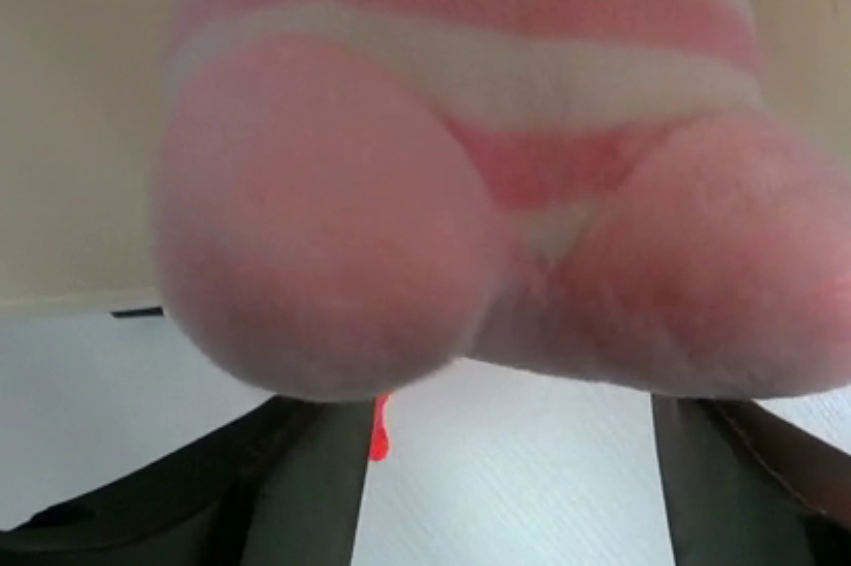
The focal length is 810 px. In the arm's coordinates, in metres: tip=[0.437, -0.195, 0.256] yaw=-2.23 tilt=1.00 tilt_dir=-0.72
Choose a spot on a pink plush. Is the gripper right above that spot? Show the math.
Pink plush: at (474, 129)
Going straight down, the gripper lands at: (509, 367)
Gap right in the picture ≈ -0.009 m
Gap up in the picture ≈ 0.027 m
Picture right, in the arm's axes = (cos(yaw), sin(yaw)) = (cos(-2.23), sin(-2.23)) = (-0.612, -0.790)
Picture up, in the arm's axes = (-sin(yaw), cos(yaw)) = (0.790, -0.612)
Move = gap right × picture right + gap up × picture up = -0.009 × (-0.612, -0.790) + 0.027 × (0.790, -0.612) = (0.027, -0.009) m
Goal = tip + move = (0.437, -0.195) + (0.027, -0.009) = (0.464, -0.204) m
Distance to move = √(0.027² + (-0.009)²) = 0.028 m
Lined up (within 0.02 m)? 0.028 ≥ 0.02, so no
